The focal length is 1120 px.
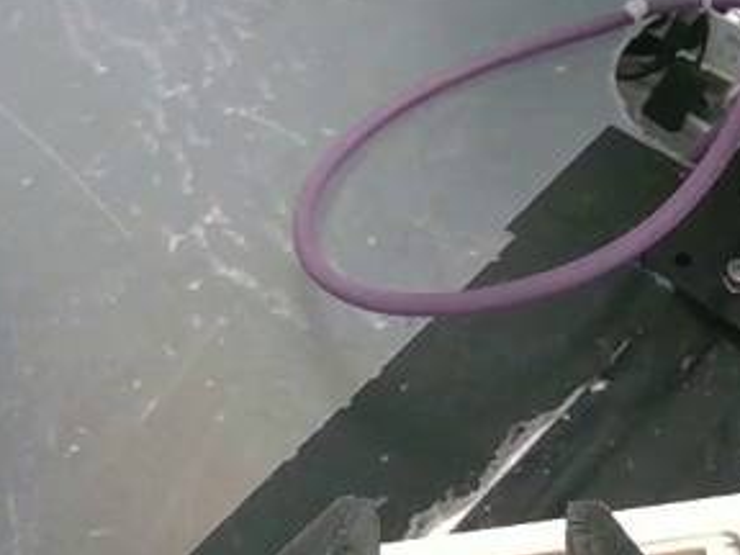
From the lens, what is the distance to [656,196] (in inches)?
15.98

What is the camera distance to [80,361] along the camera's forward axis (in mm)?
389

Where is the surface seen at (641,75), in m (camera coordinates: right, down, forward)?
(0.107, -0.079, 0.438)

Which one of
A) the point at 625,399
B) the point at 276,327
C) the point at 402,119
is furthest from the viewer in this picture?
the point at 402,119

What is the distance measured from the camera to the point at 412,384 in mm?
370

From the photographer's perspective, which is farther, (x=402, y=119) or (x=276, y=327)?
(x=402, y=119)

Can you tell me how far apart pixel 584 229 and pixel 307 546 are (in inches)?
11.47

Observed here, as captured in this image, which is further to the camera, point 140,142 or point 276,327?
point 140,142

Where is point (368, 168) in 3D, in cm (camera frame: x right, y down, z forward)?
(0.1, -4.0, 42.7)

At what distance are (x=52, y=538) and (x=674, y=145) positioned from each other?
25.8 cm

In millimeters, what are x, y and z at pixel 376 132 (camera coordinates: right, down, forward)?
(4, -55, 437)

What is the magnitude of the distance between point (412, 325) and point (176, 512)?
10.0 centimetres

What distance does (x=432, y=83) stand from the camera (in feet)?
1.459

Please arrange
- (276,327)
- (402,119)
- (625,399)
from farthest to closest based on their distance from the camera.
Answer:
(402,119)
(276,327)
(625,399)

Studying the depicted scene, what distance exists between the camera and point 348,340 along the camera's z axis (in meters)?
0.383

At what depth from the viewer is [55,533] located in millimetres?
352

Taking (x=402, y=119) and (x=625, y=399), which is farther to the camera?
(x=402, y=119)

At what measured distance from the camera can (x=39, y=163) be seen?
17.44 inches

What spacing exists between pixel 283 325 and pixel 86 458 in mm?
78

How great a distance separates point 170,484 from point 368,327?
83 millimetres

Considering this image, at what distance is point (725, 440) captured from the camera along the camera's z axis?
0.352 meters

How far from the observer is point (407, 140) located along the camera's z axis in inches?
17.06

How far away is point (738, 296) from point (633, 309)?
0.036 m
